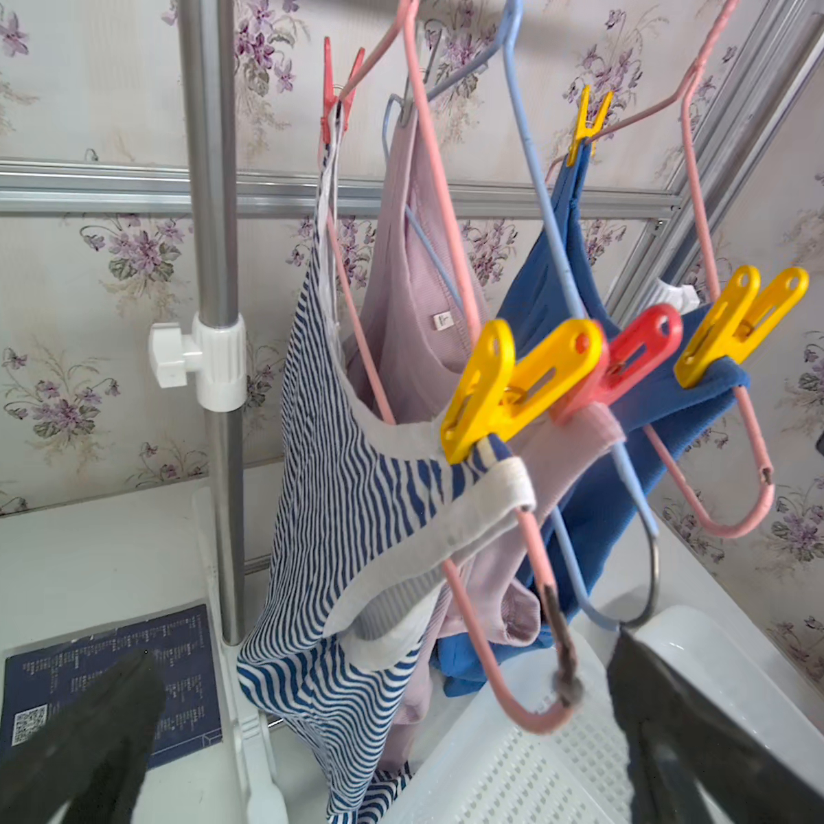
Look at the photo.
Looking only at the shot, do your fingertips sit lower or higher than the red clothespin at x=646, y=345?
The fingertips are lower in the shot.

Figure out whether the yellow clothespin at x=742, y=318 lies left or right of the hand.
I'd say right.

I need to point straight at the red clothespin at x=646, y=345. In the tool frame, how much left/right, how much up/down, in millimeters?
Move the gripper 90mm to the right and 33mm up.

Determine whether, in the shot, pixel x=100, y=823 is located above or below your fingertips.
Pixel x=100, y=823 appears below the fingertips in the shot.

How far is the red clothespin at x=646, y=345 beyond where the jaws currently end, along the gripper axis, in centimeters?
Roughly 9.1cm ahead of the tips.

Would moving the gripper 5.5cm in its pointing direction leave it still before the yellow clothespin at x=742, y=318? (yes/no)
Yes.

